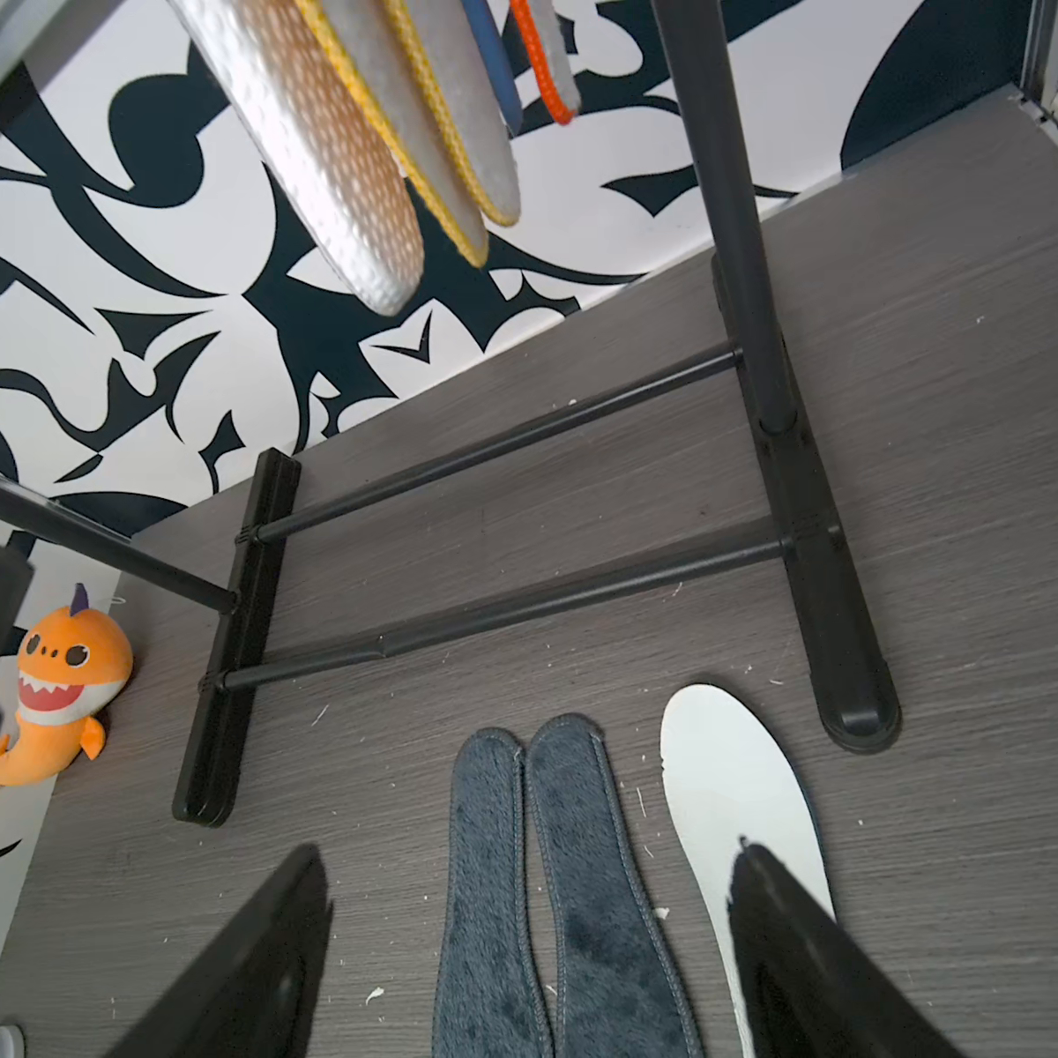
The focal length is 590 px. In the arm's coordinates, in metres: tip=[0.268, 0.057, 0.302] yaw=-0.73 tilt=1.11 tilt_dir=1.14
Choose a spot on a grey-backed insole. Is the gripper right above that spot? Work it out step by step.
Grey-backed insole: at (625, 1011)
Going straight down, the gripper lands at: (824, 919)
Gap right in the picture ≈ -0.111 m
Gap up in the picture ≈ -0.041 m
Picture right, in the arm's axes = (cos(yaw), sin(yaw)) = (cos(-0.73), sin(-0.73)) = (0.745, -0.667)
Picture up, in the arm's axes = (-sin(yaw), cos(yaw)) = (0.667, 0.745)
Move = gap right * picture right + gap up * picture up = -0.111 * (0.745, -0.667) + (-0.041) * (0.667, 0.745) = (-0.110, 0.043) m
Target = tip + move = (0.268, 0.057) + (-0.110, 0.043) = (0.158, 0.100) m
Distance to move = sqrt((-0.110)^2 + 0.043^2) = 0.118 m
Lined up (within 0.02 m)? 0.118 >= 0.02, so no
